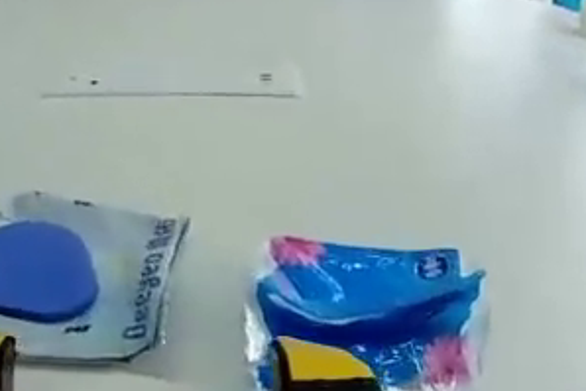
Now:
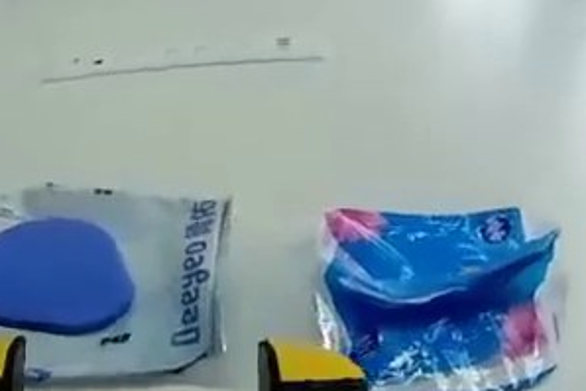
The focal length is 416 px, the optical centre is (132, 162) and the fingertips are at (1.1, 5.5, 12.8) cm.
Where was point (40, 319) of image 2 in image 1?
[17, 306]
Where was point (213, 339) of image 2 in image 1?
[156, 336]
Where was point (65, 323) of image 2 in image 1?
[37, 311]
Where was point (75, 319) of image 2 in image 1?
[46, 308]
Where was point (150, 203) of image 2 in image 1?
[121, 216]
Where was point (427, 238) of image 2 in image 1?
[365, 269]
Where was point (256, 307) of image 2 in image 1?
[197, 312]
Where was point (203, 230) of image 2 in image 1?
[162, 244]
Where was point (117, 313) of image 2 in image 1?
[81, 307]
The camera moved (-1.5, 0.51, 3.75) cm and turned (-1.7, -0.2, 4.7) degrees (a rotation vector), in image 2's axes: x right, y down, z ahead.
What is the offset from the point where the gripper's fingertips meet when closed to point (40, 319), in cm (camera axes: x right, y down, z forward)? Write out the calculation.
In image 1: (17, 306)
Lens distortion: too large to triangulate
Depth ~ 20.6 cm
Right of the camera ~ -4.9 cm
Down from the camera ~ 8.4 cm
From the fingertips = (right, down, depth) - fingertips = (-4.9, 8.4, 20.6) - (1.1, 5.5, 12.8) = (-6.0, 2.9, 7.8) cm
Is that point where the fingertips would close? no
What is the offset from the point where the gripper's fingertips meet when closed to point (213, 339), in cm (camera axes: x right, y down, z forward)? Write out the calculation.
In image 1: (156, 336)
Lens distortion: too large to triangulate
Depth ~ 16.3 cm
Right of the camera ~ 3.4 cm
Down from the camera ~ 7.6 cm
From the fingertips = (right, down, depth) - fingertips = (3.4, 7.6, 16.3) - (1.1, 5.5, 12.8) = (2.3, 2.1, 3.5) cm
Is that point where the fingertips would close? no
